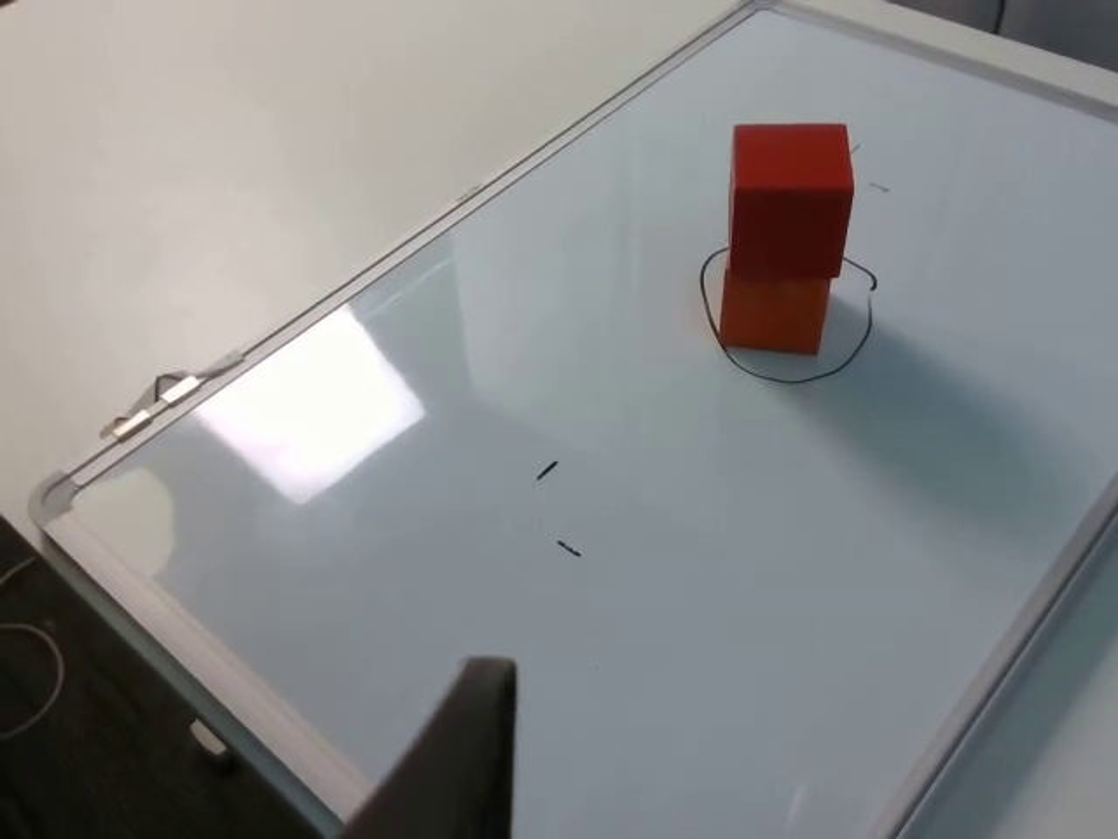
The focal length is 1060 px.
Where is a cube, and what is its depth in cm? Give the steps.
Location: (793, 173)
Edge pixels: (791, 124), (791, 278)
Apparent size = 278 - 124 = 154 px
Real size: about 6.7 cm
Depth = focal length * real size / apparent size = 1060 * 6.7 / 154 = 46.1 cm
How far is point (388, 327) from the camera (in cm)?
56.4
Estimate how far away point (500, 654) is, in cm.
42.7
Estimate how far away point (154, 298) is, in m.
0.600
